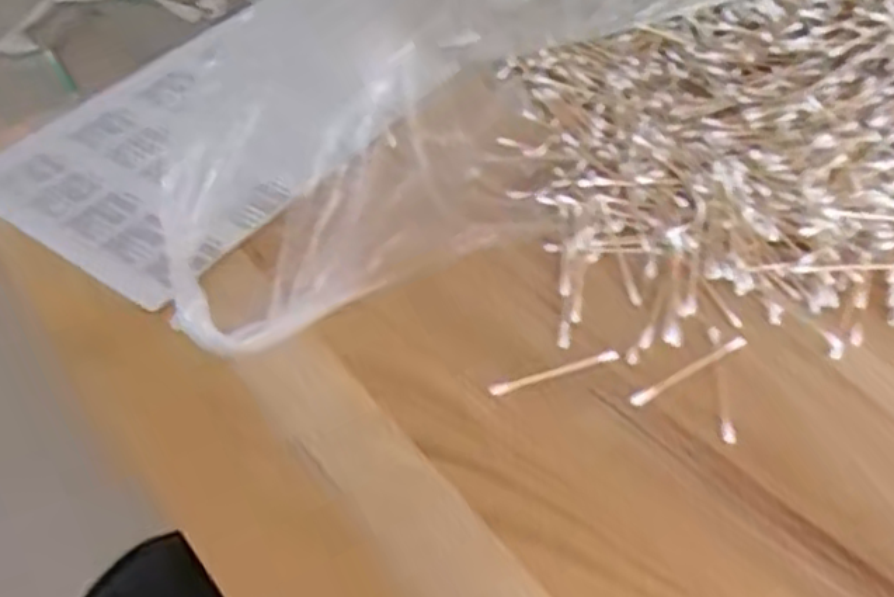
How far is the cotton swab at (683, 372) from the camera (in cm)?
46.9
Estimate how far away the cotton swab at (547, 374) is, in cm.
47.2
